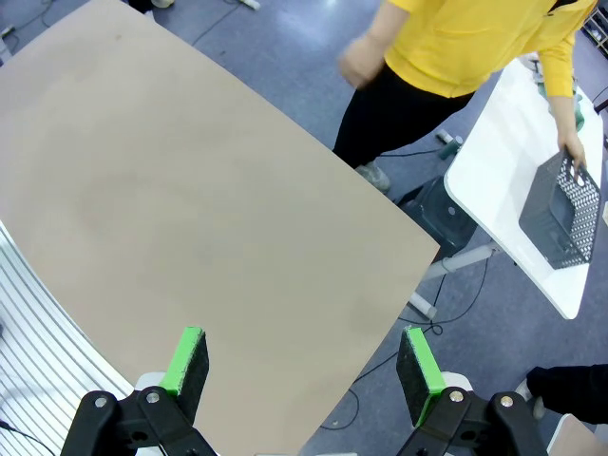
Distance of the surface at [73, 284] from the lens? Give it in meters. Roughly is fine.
Its depth is about 0.52 m.
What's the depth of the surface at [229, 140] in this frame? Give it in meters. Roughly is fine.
Looks like 0.67 m.
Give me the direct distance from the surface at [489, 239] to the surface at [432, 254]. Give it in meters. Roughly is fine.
Roughly 1.38 m.
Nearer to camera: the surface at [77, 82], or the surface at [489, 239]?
The nearer one is the surface at [77, 82].
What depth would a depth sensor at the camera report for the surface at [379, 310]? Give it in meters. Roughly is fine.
About 0.64 m.
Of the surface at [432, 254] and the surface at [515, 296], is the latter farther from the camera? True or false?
true
